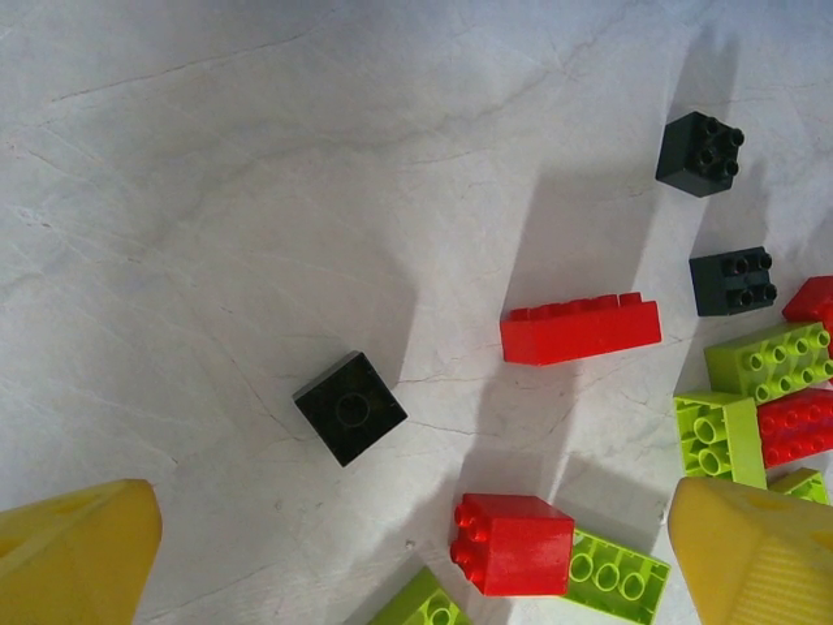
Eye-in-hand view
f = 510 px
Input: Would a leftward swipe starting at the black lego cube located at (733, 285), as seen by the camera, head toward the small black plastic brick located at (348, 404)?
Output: yes
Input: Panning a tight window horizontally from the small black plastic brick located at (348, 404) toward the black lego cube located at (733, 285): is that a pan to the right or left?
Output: right
